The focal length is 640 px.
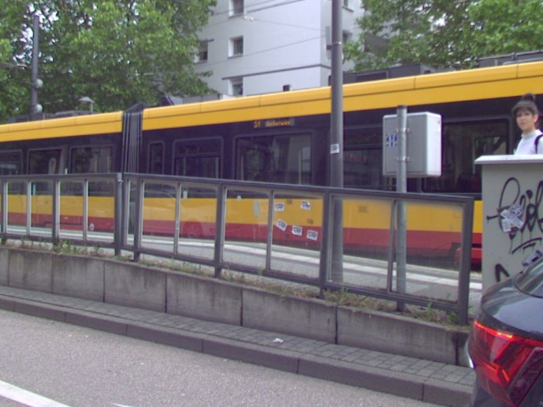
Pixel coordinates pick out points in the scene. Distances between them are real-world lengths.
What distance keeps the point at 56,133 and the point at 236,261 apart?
12730 mm

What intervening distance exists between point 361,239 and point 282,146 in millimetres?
4745

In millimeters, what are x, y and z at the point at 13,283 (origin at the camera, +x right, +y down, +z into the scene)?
(-3387, 1032, 8240)

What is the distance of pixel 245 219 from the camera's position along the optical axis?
13.4m

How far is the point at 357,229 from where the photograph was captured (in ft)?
39.1

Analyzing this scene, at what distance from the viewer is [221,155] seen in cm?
1698

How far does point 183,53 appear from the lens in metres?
36.6

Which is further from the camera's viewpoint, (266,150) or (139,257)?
(266,150)

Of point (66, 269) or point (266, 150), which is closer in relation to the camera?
point (66, 269)

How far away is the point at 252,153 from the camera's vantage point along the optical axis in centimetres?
1452

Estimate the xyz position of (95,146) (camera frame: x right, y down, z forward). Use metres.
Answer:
(-4.53, -1.41, 16.28)

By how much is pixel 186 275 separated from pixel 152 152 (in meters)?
9.02

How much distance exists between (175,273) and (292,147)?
940 cm

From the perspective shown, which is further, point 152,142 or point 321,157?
point 152,142

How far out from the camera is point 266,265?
6872 mm

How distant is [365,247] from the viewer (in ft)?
39.0

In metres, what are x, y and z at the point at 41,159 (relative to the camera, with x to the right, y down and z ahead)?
(-8.02, -1.47, 21.77)

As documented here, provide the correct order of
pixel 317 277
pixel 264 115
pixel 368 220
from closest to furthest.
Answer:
pixel 317 277 → pixel 368 220 → pixel 264 115

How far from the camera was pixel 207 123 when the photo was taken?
14075 mm

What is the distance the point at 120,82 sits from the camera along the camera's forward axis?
37989 millimetres

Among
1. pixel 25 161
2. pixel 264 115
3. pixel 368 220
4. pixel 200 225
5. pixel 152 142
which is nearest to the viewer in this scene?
pixel 368 220

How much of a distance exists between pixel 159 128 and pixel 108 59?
70.1 ft

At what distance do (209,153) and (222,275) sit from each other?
10875mm
